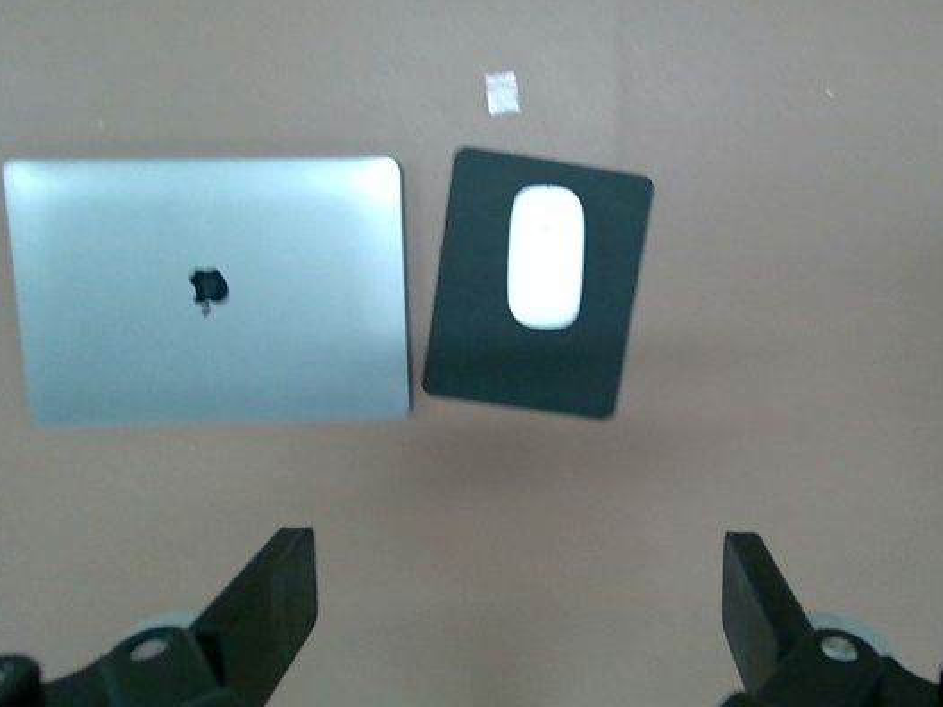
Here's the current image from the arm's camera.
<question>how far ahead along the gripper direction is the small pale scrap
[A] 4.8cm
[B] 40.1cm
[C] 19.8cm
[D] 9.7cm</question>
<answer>[B]</answer>
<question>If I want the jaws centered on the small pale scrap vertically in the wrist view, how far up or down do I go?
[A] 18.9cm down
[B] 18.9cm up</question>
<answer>[B]</answer>
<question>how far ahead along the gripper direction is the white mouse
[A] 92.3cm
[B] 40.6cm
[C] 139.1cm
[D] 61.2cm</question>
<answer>[B]</answer>
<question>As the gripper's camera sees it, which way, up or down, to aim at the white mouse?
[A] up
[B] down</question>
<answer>[A]</answer>
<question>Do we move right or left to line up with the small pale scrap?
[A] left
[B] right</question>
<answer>[A]</answer>
